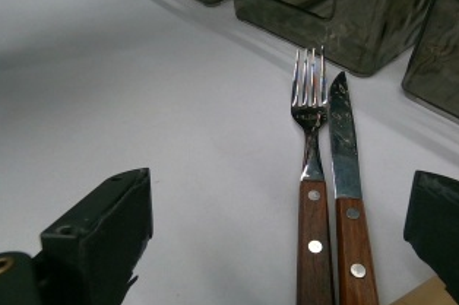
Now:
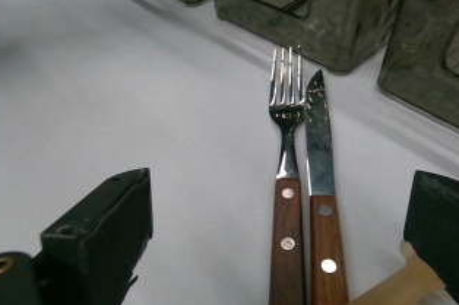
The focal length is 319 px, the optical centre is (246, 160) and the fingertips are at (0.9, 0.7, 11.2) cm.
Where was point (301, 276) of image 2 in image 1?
[330, 280]
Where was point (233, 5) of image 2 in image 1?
[253, 5]
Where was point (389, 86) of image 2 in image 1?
[414, 89]
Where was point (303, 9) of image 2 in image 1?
[326, 10]
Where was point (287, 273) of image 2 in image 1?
[315, 277]
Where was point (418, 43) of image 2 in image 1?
[447, 45]
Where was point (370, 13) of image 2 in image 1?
[396, 15]
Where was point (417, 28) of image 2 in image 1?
[447, 30]
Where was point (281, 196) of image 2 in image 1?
[307, 198]
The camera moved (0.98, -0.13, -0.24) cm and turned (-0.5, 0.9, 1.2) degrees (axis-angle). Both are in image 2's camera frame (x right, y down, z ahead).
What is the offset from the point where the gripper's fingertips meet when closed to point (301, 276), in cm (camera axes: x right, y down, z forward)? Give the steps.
In image 1: (330, 280)
Lens distortion: small
Without the rotation = (330, 280) rotated by (0.5, -0.9, -1.2) degrees = (327, 275)
Parallax in x = 327 - 301 = 26 px
Pixels from centre = 327 - 246 = 81 px
Depth = (focal length * move right - pixels from centre * move ahead) / parallax = (319 * 0.98 - 81 * (-0.24)) / 26 = (312.62 - (-19.44)) / 26 = 332.06 / 26 = 12.8 cm
Right of the camera = (x - centre x) * depth / focal length = (301 - 246) * 12.8 / 319 = 2.2 cm
Down from the camera = (y - centre y) * depth / focal length = (276 - 160) * 12.8 / 319 = 4.7 cm
From the fingertips = (right, down, depth) - fingertips = (2.2, 4.7, 12.8) - (0.9, 0.7, 11.2) = (1.3, 4.0, 1.6) cm
If I closed now, would that point be between the fingertips? no
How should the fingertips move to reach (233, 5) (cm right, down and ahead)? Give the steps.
In image 1: (253, 5)
Lens distortion: small
Without the rotation = (253, 5) rotated by (0.5, -0.9, -1.2) degrees = (245, 2)
Parallax in x = 245 - 233 = 12 px
Pixels from centre = 245 - 246 = -1 px
Depth = (focal length * move right - pixels from centre * move ahead) / parallax = (319 * 0.98 - (-1) * (-0.24)) / 12 = (312.62 - 0.24) / 12 = 312.38 / 12 = 26.0 cm
Right of the camera = (x - centre x) * depth / focal length = (233 - 246) * 26.0 / 319 = -1.1 cm
Down from the camera = (y - centre y) * depth / focal length = (5 - 160) * 26.0 / 319 = -12.6 cm
From the fingertips = (right, down, depth) - fingertips = (-1.1, -12.6, 26.0) - (0.9, 0.7, 11.2) = (-2.0, -13.3, 14.8) cm
If I closed now, would that point be between the fingertips? no
